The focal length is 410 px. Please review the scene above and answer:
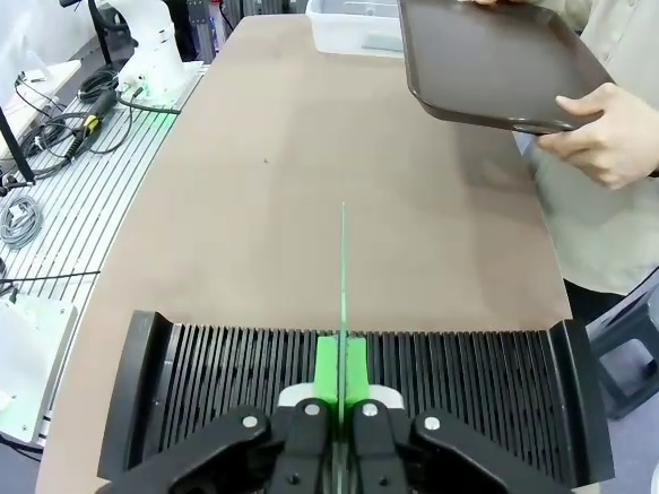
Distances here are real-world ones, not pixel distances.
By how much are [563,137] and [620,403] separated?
4.308 feet

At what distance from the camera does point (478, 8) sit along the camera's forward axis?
53.9 centimetres

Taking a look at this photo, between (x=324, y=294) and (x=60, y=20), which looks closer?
(x=324, y=294)

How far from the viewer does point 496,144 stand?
629 mm

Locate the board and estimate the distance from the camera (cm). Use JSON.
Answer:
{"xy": [500, 55], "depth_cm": 43.9}

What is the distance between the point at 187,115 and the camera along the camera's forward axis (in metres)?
0.68

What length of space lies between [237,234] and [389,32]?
532 mm

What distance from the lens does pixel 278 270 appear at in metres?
0.47

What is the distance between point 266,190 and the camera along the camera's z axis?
55.7cm

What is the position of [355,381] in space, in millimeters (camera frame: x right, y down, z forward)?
(8, 41, 119)

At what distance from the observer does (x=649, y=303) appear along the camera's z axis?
961 mm

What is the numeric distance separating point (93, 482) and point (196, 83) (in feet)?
3.20

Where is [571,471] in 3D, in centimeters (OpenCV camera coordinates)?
(23.6, 22.0, 30.2)

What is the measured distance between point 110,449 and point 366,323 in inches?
11.51

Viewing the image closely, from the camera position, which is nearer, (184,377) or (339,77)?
(184,377)

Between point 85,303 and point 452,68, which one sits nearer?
point 452,68

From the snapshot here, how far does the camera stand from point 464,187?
0.56m

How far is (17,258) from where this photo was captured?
0.66 meters
